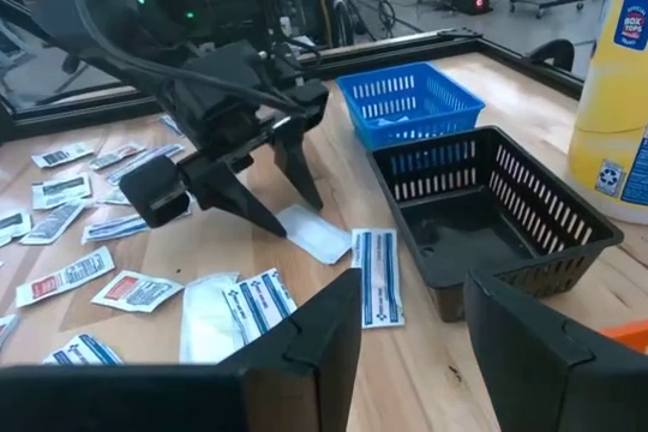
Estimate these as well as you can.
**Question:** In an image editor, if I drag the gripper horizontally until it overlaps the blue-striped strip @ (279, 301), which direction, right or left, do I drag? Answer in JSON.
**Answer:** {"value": "left"}

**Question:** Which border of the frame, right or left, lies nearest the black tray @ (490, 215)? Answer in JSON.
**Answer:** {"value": "right"}

